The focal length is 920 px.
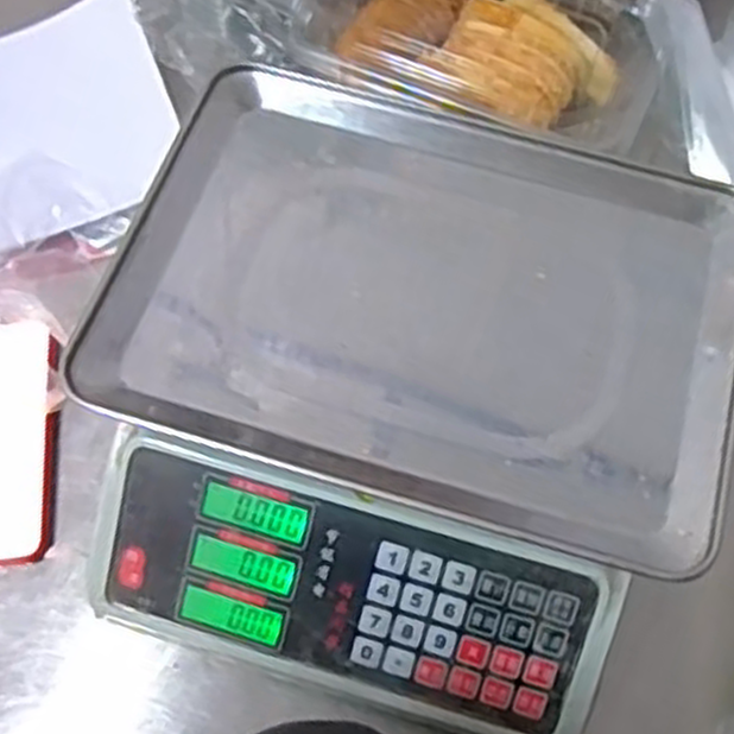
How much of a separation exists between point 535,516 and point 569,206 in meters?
0.183

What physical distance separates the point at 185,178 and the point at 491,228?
6.78 inches

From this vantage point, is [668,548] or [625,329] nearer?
[668,548]

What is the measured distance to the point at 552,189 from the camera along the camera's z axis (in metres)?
0.524

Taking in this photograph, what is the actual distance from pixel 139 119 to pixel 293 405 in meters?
0.325

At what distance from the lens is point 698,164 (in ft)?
1.963

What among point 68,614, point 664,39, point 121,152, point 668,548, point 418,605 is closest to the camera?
point 668,548

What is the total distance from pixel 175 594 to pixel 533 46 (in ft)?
1.440

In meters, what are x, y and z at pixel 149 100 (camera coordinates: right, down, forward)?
(-0.160, -0.195, 0.688)

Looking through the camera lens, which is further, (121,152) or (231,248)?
(121,152)

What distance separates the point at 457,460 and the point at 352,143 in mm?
203

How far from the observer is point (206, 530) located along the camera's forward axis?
481mm

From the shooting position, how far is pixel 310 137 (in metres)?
0.541

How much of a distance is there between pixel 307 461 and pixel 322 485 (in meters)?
0.016

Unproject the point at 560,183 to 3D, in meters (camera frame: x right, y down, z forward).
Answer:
(0.110, -0.103, 0.526)

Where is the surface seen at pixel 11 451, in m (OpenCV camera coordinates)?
(-0.218, 0.053, 0.562)

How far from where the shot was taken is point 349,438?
1.509 feet

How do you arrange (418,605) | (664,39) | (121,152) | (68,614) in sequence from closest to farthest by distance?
(418,605) < (68,614) < (664,39) < (121,152)

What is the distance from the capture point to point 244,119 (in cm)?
54.0

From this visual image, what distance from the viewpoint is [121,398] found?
18.07 inches

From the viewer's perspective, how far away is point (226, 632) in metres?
0.490

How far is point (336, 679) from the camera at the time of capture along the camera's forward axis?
484mm
